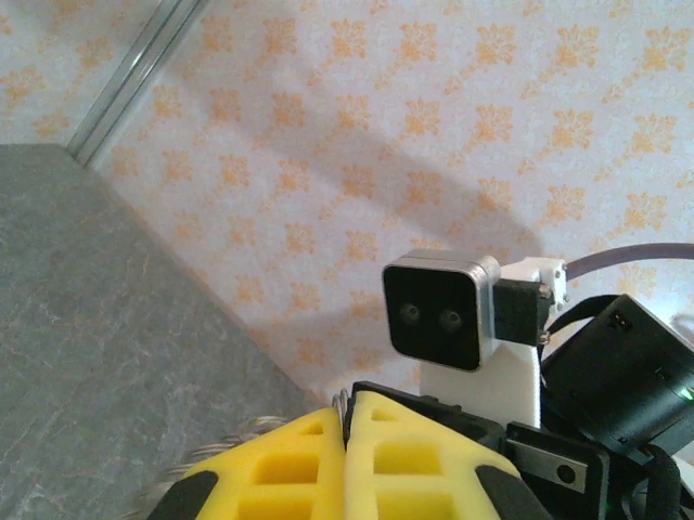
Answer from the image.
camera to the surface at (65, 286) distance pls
0.479 meters

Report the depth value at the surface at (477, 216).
0.588 meters

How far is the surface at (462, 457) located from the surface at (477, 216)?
0.557 meters

